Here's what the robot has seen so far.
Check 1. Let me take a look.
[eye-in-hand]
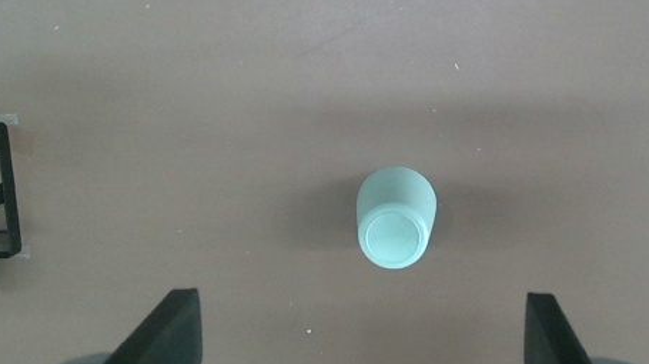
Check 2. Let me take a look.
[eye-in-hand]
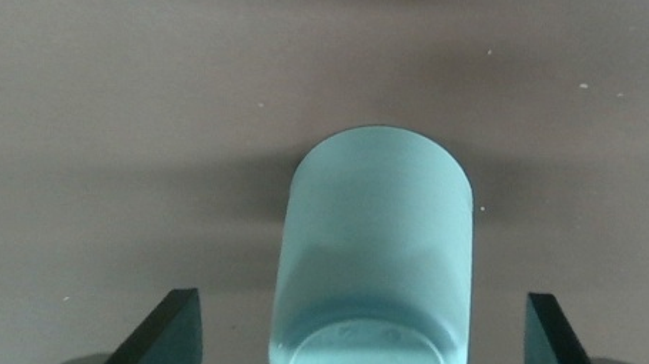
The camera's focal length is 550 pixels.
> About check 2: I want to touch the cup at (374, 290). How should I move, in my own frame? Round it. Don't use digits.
zero centimetres to the right, one centimetre up and two centimetres back
